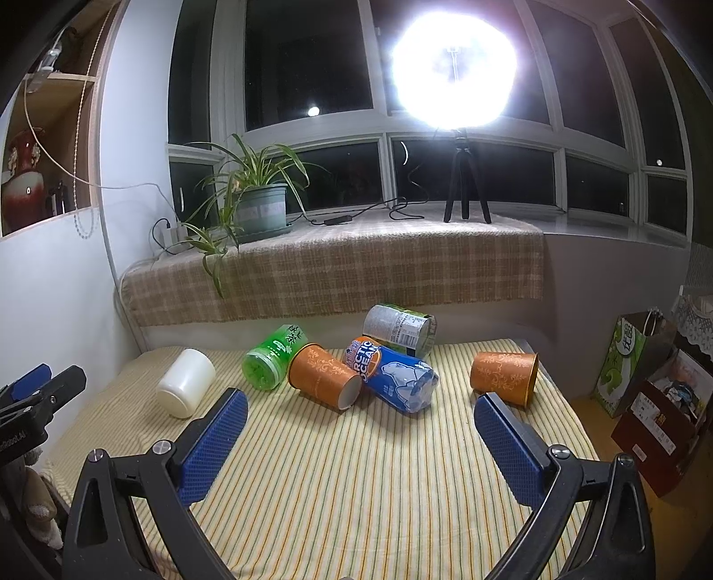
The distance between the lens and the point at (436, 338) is 0.492 m.
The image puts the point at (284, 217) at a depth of 0.590 m.
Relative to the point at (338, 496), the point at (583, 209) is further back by 0.783 m.
